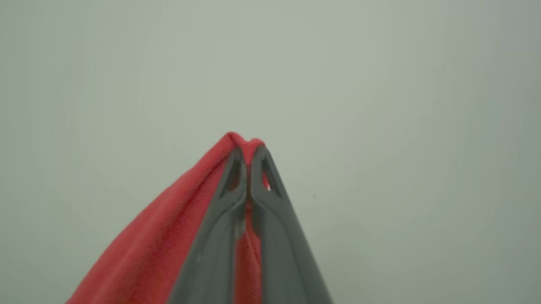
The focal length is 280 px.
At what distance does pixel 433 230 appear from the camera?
578mm

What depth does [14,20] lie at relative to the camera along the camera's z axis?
1.484 ft

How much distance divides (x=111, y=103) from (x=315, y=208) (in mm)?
429

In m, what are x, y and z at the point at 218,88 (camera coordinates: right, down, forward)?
(-0.091, -0.114, 0.493)

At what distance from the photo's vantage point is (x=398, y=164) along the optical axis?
54.7cm

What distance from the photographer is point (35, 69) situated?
1.514 feet

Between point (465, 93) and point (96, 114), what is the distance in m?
0.674

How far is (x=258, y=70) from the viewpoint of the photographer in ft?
1.623

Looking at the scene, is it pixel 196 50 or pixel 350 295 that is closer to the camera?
pixel 196 50

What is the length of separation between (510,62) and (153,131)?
0.660m

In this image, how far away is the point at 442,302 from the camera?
1.996 ft

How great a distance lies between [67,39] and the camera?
466 mm

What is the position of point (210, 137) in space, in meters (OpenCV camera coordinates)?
(-0.108, -0.026, 0.503)

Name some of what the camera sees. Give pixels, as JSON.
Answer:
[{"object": "garment", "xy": [135, 274]}]

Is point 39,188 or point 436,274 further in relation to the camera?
point 436,274

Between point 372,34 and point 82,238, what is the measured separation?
0.658 metres

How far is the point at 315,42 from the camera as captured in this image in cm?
49.5
